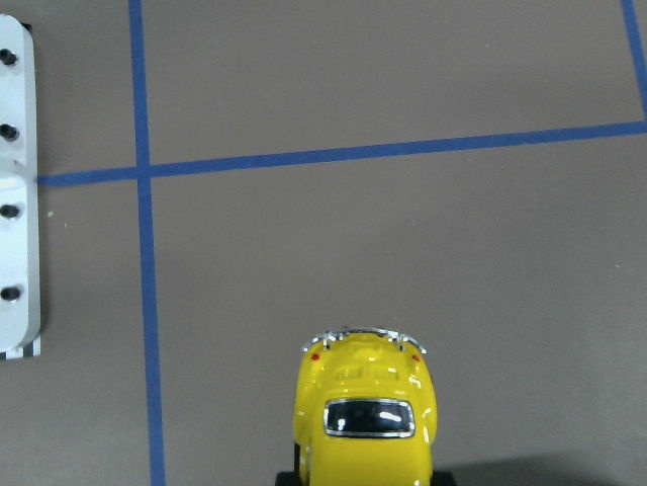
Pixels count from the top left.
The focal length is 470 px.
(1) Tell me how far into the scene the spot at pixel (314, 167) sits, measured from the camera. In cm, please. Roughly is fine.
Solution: About 36 cm.
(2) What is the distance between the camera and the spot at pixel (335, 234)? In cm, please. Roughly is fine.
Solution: About 36 cm.
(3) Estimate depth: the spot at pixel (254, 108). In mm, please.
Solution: About 363 mm.
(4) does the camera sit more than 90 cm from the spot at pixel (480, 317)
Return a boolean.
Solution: False
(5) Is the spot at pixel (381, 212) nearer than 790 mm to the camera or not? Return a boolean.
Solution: True
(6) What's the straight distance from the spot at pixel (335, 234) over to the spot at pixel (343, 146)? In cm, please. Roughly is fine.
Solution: About 7 cm.
